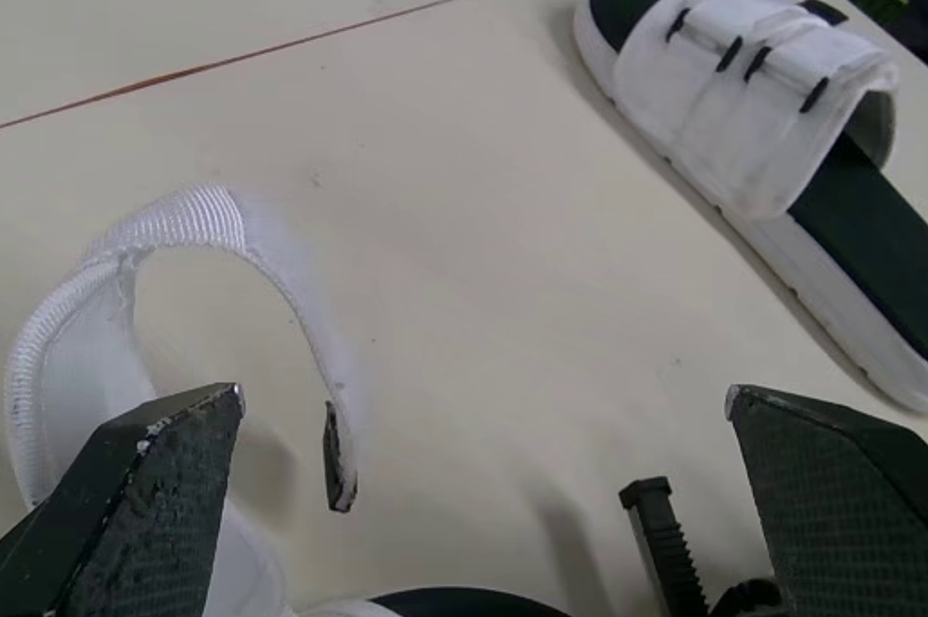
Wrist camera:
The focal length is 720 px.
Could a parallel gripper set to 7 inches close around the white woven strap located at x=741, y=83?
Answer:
Yep.
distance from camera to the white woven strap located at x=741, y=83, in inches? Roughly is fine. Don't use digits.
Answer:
Twelve inches.
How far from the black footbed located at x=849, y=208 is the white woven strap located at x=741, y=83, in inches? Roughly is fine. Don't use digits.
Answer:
Three inches.
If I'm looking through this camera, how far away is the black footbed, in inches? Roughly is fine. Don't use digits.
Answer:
Twelve inches.
